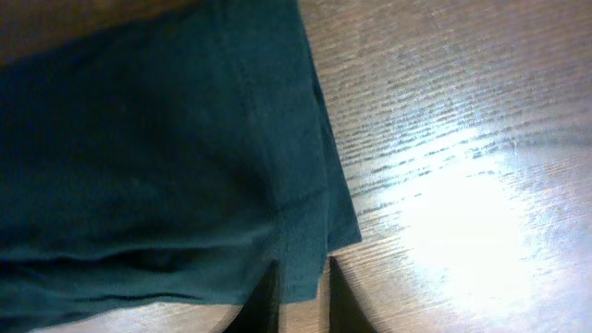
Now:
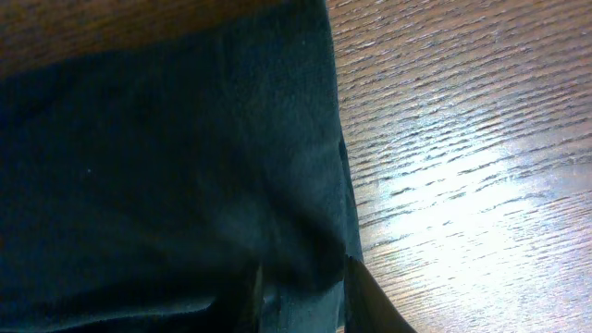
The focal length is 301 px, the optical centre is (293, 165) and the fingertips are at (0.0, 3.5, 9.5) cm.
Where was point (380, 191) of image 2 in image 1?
[363, 169]
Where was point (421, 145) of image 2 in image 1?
[394, 132]
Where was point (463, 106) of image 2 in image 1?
[425, 102]
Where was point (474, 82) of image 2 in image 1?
[433, 84]
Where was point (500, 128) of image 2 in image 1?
[455, 118]
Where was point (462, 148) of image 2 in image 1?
[426, 134]
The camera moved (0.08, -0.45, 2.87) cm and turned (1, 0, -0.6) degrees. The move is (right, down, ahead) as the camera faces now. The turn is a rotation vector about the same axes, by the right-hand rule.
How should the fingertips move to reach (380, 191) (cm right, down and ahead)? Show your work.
In image 1: (363, 169)
Lens distortion: small
Corrected for the turn = (363, 169) rotated by (-1, 0, 0.6) degrees = (363, 175)
Parallax in x = 363 − 380 = -17 px
Pixels from centre = 363 − 293 = 70 px
Depth = (focal length × move right − pixels from centre × move ahead) / parallax = (301 × 0.08 − 70 × 2.87) / (-17) = (24.08 − 200.9) / (-17) = -176.82 / (-17) = 10.4 cm
Right of the camera = (x − centre x) × depth / focal length = (380 − 293) × 10.4 / 301 = 3.0 cm
Down from the camera = (y − centre y) × depth / focal length = (191 − 165) × 10.4 / 301 = 0.9 cm
Offset = (right, down, depth) − fingertips = (3.0, 0.9, 10.4) − (0.0, 3.5, 9.5) = (3.0, -2.6, 0.9) cm
If I closed now, would that point be between the fingertips? no
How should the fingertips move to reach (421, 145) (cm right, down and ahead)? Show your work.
In image 1: (394, 132)
Lens distortion: small
Corrected for the turn = (394, 132) rotated by (-1, 0, 0.6) degrees = (394, 138)
Parallax in x = 394 − 421 = -27 px
Pixels from centre = 394 − 293 = 101 px
Depth = (focal length × move right − pixels from centre × move ahead) / parallax = (301 × 0.08 − 101 × 2.87) / (-27) = (24.08 − 289.87) / (-27) = -265.79 / (-27) = 9.8 cm
Right of the camera = (x − centre x) × depth / focal length = (421 − 293) × 9.8 / 301 = 4.2 cm
Down from the camera = (y − centre y) × depth / focal length = (145 − 165) × 9.8 / 301 = -0.7 cm
Offset = (right, down, depth) − fingertips = (4.2, -0.7, 9.8) − (0.0, 3.5, 9.5) = (4.2, -4.2, 0.3) cm
If I closed now, would that point be between the fingertips? no
